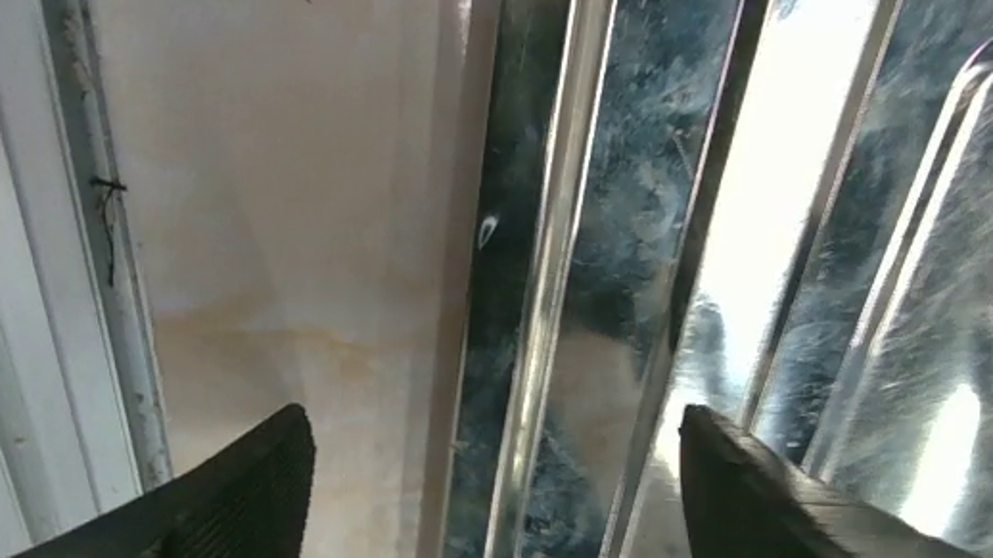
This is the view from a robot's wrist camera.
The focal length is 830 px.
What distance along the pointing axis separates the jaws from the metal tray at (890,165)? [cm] 2.9 centimetres
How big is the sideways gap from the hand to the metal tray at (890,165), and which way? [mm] right 67 millimetres
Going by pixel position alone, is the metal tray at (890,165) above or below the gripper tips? above
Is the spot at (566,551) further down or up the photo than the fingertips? down
